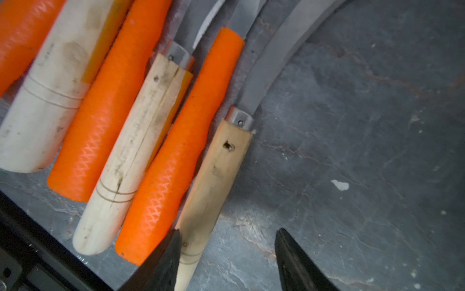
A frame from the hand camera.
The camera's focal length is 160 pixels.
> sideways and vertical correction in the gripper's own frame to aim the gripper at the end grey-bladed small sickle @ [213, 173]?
0.3 inches to the left, 1.4 inches up
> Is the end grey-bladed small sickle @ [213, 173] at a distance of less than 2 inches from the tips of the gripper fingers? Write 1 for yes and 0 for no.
1
